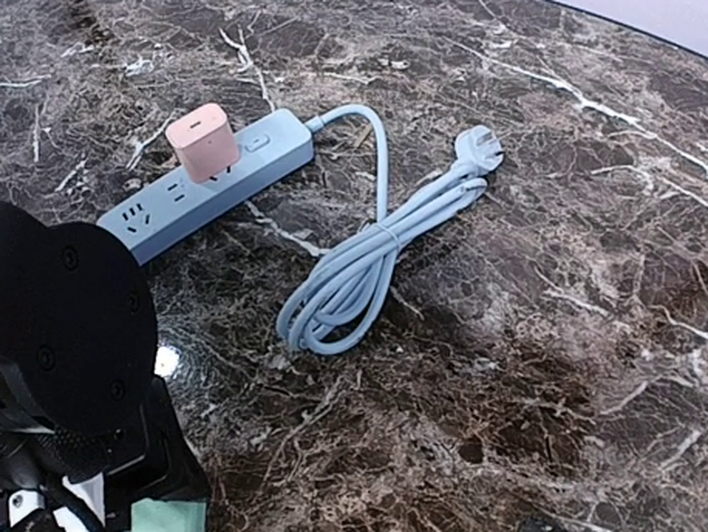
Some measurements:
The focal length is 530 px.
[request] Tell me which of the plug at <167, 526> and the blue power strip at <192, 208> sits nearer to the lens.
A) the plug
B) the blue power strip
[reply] A)
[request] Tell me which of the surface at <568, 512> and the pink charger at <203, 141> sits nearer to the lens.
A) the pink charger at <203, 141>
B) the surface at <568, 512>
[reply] B)
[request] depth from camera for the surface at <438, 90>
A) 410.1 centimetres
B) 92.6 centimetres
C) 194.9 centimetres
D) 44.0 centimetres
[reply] D)
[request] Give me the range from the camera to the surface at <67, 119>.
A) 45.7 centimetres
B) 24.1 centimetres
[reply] A)
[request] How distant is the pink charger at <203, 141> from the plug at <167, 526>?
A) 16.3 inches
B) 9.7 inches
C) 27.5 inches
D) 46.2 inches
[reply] B)
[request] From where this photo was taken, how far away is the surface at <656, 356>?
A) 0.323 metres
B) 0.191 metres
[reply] A)
